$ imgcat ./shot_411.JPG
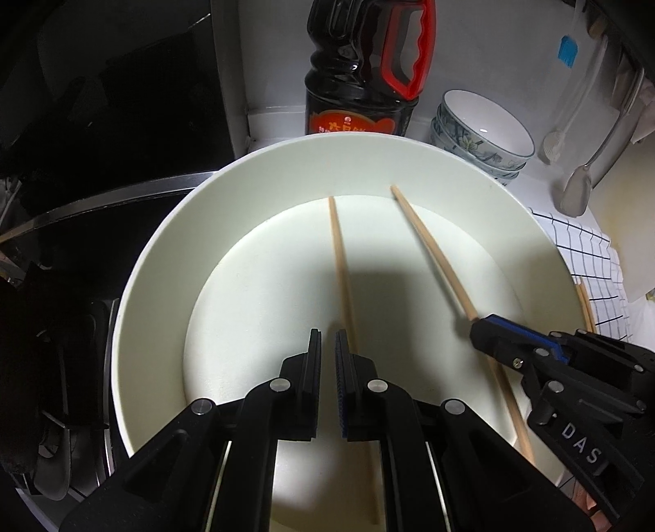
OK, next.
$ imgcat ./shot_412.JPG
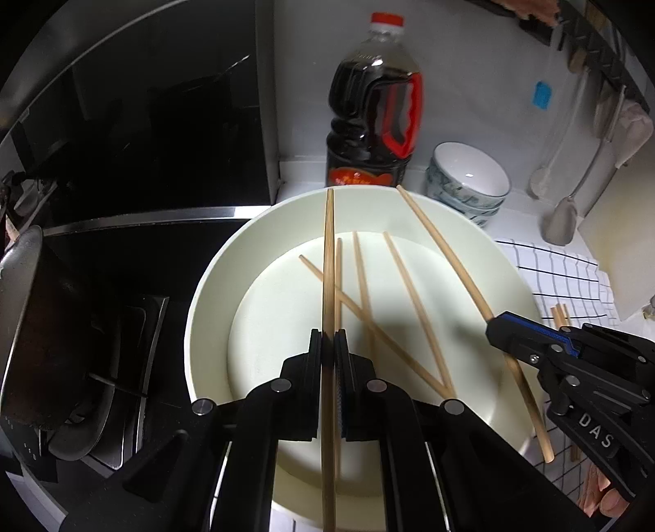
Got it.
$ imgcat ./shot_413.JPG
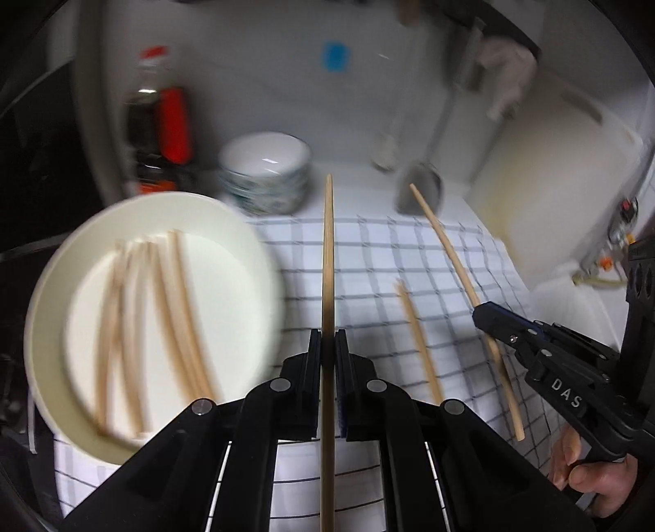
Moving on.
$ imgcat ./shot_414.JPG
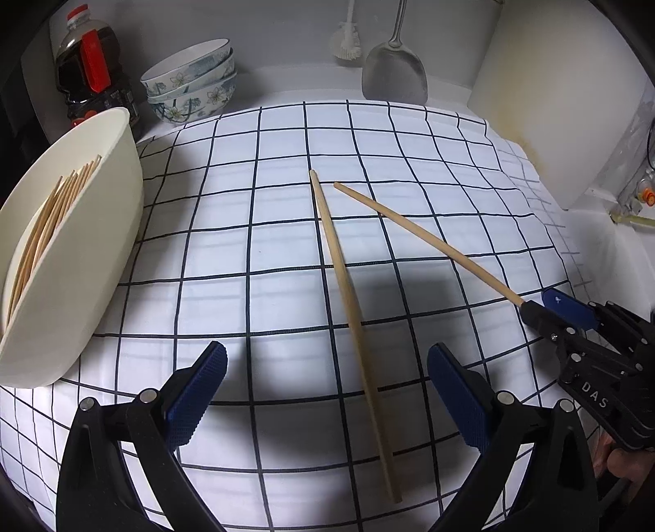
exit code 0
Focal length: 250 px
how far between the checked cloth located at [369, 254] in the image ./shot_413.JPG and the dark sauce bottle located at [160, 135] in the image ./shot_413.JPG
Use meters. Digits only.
0.319
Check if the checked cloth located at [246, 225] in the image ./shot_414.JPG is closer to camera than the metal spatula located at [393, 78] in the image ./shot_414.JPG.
yes
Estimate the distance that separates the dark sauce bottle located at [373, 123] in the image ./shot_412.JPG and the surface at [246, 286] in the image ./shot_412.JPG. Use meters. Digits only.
0.202
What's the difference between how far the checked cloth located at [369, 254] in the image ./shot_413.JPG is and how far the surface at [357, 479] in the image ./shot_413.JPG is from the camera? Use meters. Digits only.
0.169
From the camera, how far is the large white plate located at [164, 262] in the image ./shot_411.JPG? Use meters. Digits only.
0.118
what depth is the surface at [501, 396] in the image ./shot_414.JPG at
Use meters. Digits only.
0.062
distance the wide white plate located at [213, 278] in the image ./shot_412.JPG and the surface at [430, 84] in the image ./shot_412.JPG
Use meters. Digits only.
0.347
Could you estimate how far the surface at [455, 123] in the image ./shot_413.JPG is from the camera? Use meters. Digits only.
0.372
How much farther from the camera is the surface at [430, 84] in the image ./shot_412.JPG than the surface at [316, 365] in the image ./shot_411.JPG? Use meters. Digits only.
0.151
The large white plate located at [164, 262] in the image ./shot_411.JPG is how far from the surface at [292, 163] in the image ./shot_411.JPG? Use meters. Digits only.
0.105
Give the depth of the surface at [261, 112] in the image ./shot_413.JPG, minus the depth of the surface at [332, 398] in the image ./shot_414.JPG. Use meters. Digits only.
0.193
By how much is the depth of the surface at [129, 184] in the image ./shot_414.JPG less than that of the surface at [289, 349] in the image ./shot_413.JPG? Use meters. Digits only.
0.119
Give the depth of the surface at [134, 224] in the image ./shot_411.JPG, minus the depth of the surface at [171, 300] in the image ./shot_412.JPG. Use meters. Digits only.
-0.038
